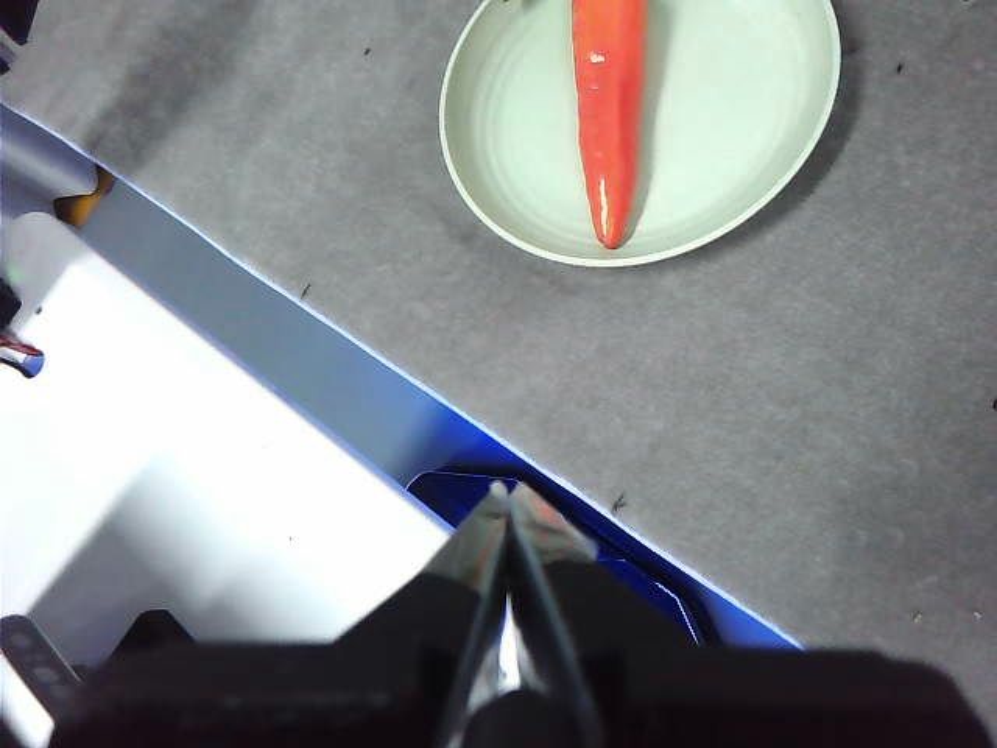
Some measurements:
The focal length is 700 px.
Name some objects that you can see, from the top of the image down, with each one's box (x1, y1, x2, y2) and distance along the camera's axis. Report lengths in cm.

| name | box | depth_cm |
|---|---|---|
| red chili pepper | [573, 0, 646, 249] | 35.6 |
| light green plate | [439, 0, 840, 266] | 35.6 |

